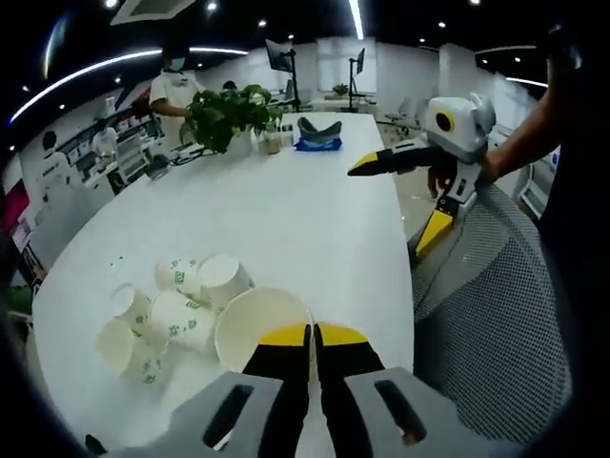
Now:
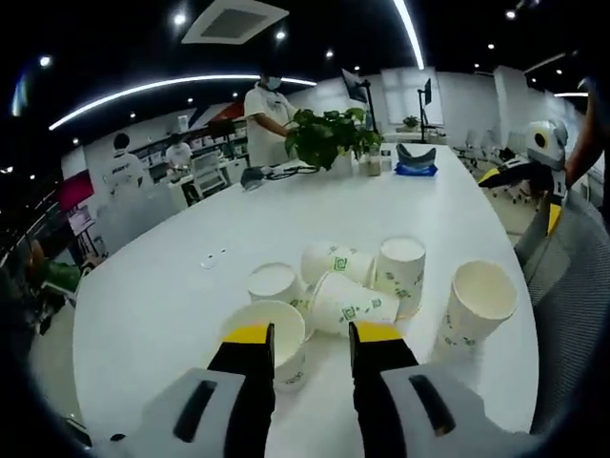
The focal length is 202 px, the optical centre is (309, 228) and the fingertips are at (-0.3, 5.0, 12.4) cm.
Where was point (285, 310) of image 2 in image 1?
[124, 330]
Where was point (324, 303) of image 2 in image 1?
[157, 321]
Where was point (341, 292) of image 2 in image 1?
[168, 312]
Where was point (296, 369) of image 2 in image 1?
[143, 374]
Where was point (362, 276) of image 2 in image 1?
[198, 288]
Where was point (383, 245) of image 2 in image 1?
[201, 267]
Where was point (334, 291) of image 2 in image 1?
[162, 311]
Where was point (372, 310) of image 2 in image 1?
[187, 330]
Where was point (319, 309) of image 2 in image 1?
[155, 325]
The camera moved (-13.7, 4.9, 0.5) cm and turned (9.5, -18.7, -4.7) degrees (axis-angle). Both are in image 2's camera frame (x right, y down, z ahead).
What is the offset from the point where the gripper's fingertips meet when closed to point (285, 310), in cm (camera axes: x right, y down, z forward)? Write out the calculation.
Match in image 1: (124, 330)
Lens distortion: too large to triangulate
Depth by eye ≈ 15.6 cm
Right of the camera ≈ -2.0 cm
Down from the camera ≈ 6.8 cm
From the fingertips = (right, down, depth) - fingertips = (-2.0, 6.8, 15.6) - (-0.3, 5.0, 12.4) = (-1.7, 1.8, 3.2) cm
Is that point where the fingertips would close? no
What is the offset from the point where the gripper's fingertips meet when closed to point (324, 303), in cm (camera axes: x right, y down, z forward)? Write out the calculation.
Match in image 1: (157, 321)
Lens distortion: too large to triangulate
Depth by eye ≈ 18.6 cm
Right of the camera ≈ 1.4 cm
Down from the camera ≈ 7.3 cm
From the fingertips = (right, down, depth) - fingertips = (1.4, 7.3, 18.6) - (-0.3, 5.0, 12.4) = (1.7, 2.3, 6.2) cm
Is that point where the fingertips would close? no
